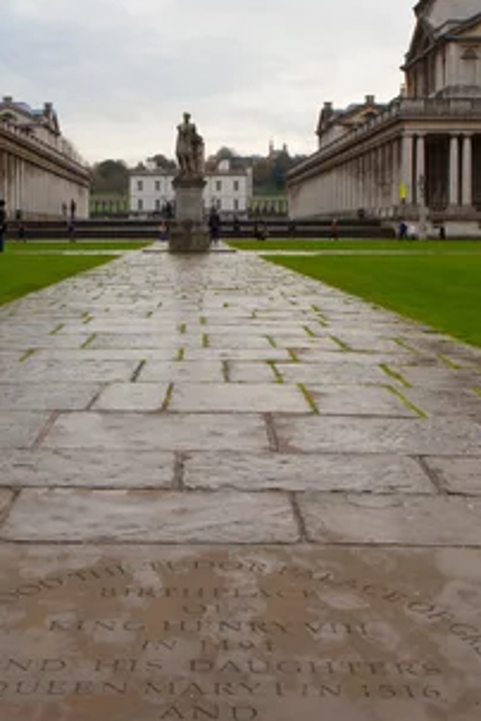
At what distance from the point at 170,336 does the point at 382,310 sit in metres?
4.79

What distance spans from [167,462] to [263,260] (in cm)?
2875

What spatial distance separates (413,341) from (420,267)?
18142 mm

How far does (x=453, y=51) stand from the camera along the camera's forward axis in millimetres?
76657

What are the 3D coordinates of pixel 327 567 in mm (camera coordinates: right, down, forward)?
(315, 752, 3904)

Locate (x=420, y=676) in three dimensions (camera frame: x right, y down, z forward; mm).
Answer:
(493, 867, 2979)

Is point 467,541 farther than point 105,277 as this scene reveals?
No

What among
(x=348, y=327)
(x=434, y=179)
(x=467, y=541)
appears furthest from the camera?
(x=434, y=179)

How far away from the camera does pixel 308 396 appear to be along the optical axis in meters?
7.76

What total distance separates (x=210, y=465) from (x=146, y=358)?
433 cm

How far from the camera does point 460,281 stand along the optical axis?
73.8 ft

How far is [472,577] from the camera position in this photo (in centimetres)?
382

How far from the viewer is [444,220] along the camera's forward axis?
230 feet

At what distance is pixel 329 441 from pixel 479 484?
1.16 metres

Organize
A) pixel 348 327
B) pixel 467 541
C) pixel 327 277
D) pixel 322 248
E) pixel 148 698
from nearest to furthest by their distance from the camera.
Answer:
1. pixel 148 698
2. pixel 467 541
3. pixel 348 327
4. pixel 327 277
5. pixel 322 248

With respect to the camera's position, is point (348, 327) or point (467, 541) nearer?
point (467, 541)

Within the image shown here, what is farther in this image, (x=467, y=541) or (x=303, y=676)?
(x=467, y=541)

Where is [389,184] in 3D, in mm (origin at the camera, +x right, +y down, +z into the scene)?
(11469, -13615, 79599)

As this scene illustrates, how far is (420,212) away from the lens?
69352 mm

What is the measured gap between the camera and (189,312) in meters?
14.7

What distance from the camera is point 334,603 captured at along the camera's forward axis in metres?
3.52

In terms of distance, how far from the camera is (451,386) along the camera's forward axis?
27.2 ft

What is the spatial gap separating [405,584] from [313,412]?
3.40 meters
